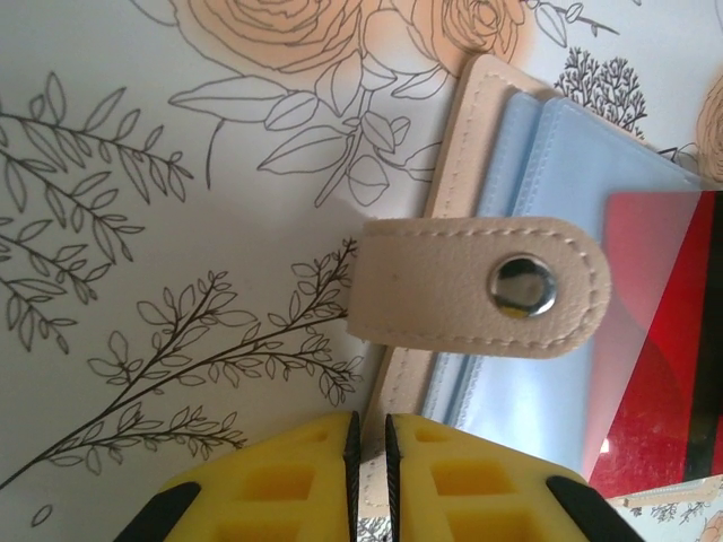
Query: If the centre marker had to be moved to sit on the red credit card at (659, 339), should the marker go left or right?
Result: right
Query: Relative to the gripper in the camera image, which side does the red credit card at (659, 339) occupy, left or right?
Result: right
